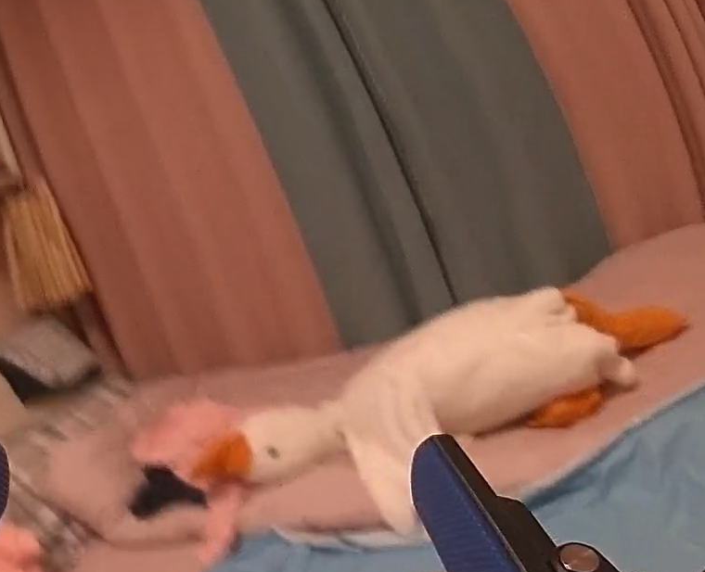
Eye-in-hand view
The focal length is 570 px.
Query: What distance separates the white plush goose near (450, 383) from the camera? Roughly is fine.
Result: 3 feet
